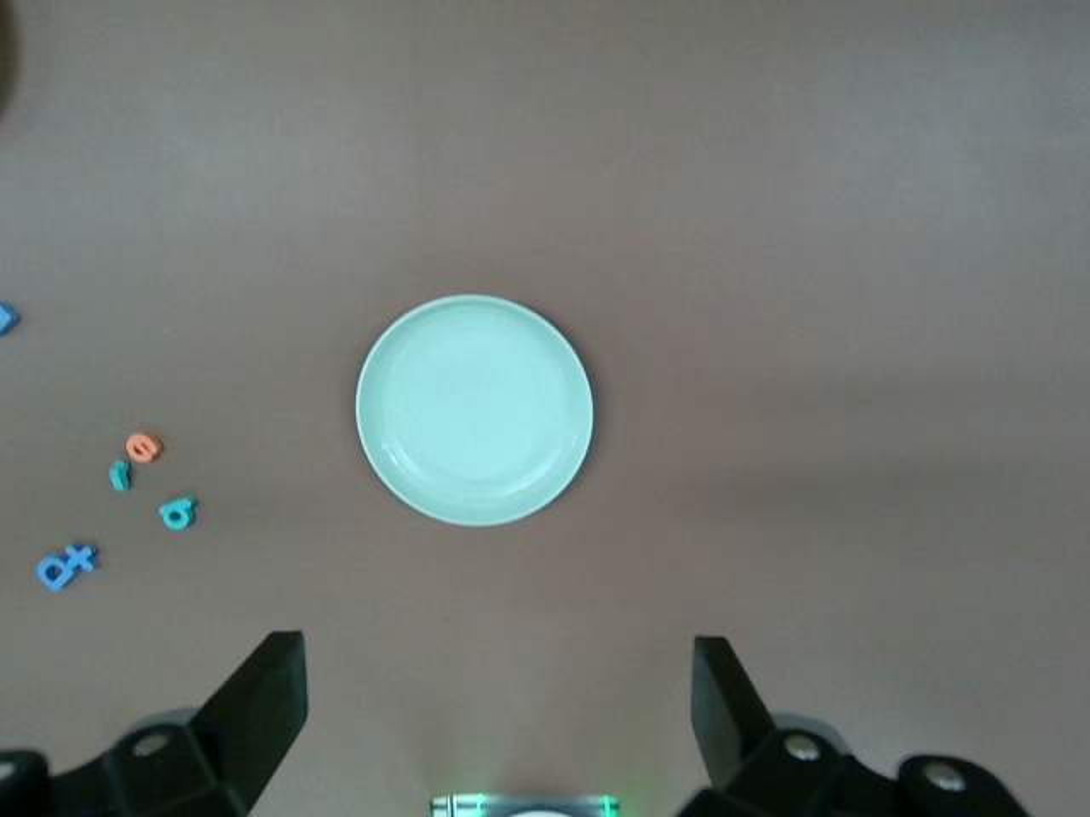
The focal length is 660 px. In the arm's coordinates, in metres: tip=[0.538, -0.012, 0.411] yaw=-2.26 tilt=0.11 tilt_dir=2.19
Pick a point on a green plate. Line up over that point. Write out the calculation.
Green plate: at (476, 412)
Spot straight below the gripper: (545, 374)
Gap right in the picture ≈ -0.061 m
Gap up in the picture ≈ -0.033 m
Picture right, in the arm's axes = (cos(yaw), sin(yaw)) = (cos(-2.26), sin(-2.26)) = (-0.636, -0.772)
Picture up, in the arm's axes = (-sin(yaw), cos(yaw)) = (0.772, -0.636)
Move = gap right × picture right + gap up × picture up = -0.061 × (-0.636, -0.772) + (-0.033) × (0.772, -0.636) = (0.013, 0.068) m
Target = tip + move = (0.538, -0.012) + (0.013, 0.068) = (0.551, 0.056) m
Length of the move = √(0.013² + 0.068²) = 0.069 m
Lined up already (within 0.02 m)? 0.069 ≥ 0.02, so no
